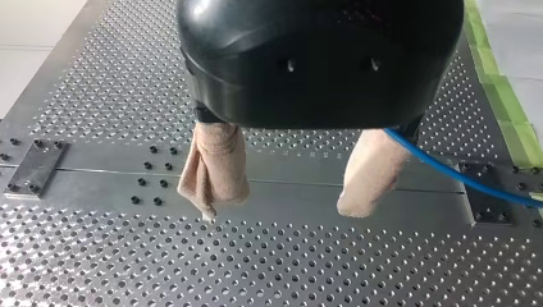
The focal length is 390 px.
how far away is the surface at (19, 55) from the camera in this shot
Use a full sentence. The estimated depth of the surface at (19, 55) from the camera is 1648 mm.
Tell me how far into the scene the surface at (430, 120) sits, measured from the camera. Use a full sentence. From the look of it, the surface at (430, 120) is 623 mm from the camera.
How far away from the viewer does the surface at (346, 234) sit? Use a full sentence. The range from the camera to the surface at (346, 234) is 495 mm.
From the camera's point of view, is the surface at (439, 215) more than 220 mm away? Yes.
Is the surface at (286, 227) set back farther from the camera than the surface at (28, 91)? No.
